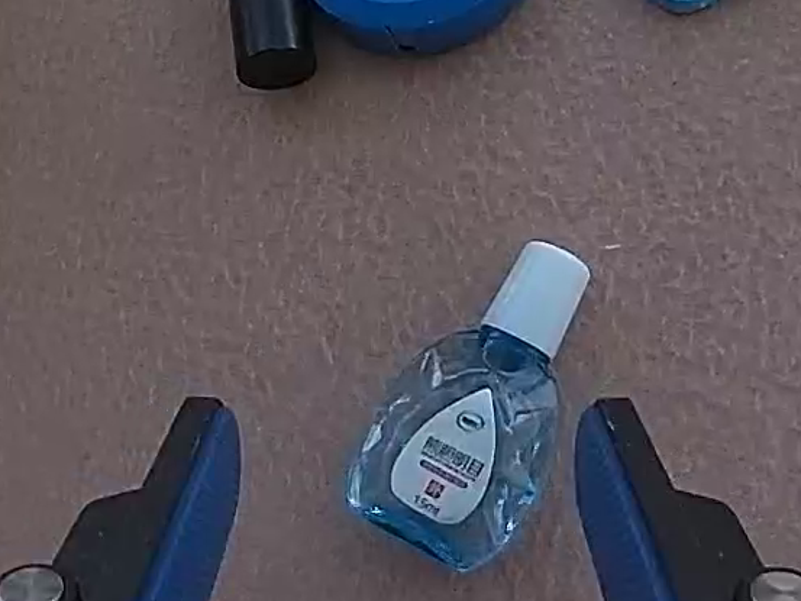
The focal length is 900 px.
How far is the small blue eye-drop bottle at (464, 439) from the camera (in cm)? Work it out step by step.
Actual size ≈ 5.5 cm
Edges: (411, 545), (560, 248)
Apparent size = √((560 - 411)² + (545 - 248)²) = 332 px
Depth = focal length · actual size / apparent size = 900 · 5.5 / 332 = 14.9 cm
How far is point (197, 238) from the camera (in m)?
0.18
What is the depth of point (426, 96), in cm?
17.9
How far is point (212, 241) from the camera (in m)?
0.18
